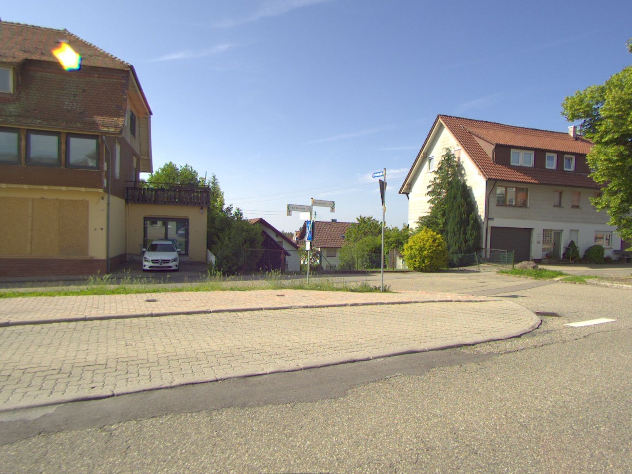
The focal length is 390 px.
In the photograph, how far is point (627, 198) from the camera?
19.6 metres

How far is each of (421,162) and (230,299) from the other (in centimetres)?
2916

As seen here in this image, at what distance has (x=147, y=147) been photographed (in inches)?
1138

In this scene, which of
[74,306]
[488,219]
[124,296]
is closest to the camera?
[74,306]

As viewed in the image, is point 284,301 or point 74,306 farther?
point 284,301

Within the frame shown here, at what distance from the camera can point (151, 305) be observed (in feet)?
22.9

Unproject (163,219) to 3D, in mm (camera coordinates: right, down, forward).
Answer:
(-9796, -1092, 24569)

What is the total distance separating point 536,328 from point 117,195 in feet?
70.1

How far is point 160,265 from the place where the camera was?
19.5 m

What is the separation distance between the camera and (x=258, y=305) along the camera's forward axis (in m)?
7.54

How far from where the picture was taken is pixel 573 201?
30324 millimetres

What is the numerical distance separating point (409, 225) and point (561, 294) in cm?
2117

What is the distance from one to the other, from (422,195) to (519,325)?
27.3m

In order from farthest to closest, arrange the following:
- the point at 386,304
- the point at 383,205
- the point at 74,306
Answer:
the point at 383,205 > the point at 386,304 > the point at 74,306

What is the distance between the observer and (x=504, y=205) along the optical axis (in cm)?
2792

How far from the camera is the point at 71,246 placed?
18466 millimetres

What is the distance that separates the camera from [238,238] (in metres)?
19.9

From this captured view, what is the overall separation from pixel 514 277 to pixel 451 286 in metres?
6.11

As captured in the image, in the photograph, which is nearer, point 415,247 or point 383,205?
point 383,205

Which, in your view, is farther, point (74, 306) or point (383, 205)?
point (383, 205)

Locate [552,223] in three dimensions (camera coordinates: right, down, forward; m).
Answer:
(17.43, -0.93, 29.50)

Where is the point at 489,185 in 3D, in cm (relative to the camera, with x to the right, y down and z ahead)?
(1202, -343, 2745)

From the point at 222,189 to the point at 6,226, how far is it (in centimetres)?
2390
